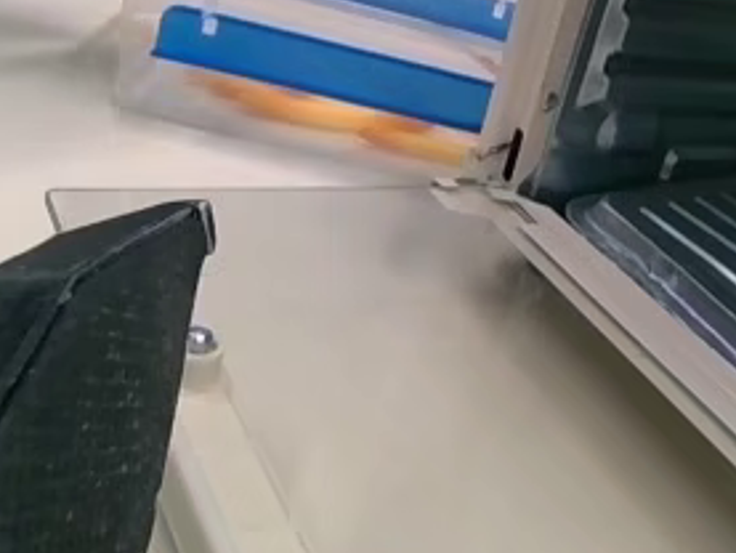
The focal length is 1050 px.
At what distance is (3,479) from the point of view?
2.66 inches

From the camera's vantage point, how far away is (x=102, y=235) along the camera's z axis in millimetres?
87

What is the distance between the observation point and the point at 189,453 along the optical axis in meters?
0.255

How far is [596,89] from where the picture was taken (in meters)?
0.354

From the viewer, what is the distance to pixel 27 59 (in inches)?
18.69

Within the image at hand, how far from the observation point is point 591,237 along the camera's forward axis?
34.9 cm

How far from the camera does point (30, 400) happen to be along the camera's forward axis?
0.232 feet

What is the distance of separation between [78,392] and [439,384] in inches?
9.51

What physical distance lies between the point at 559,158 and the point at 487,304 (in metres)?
0.057

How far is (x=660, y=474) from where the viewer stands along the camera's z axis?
0.952 ft

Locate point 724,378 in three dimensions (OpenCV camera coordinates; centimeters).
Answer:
(9.7, 2.8, 28.2)

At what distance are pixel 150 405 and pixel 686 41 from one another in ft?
1.039

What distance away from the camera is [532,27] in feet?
1.125

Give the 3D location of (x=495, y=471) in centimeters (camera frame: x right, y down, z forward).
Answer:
(3.4, 5.1, 28.4)

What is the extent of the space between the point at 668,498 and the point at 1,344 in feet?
0.785

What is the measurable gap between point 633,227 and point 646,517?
0.109 meters

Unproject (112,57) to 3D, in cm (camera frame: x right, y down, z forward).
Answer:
(-11.7, -10.2, 50.0)

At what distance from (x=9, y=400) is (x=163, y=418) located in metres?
0.026
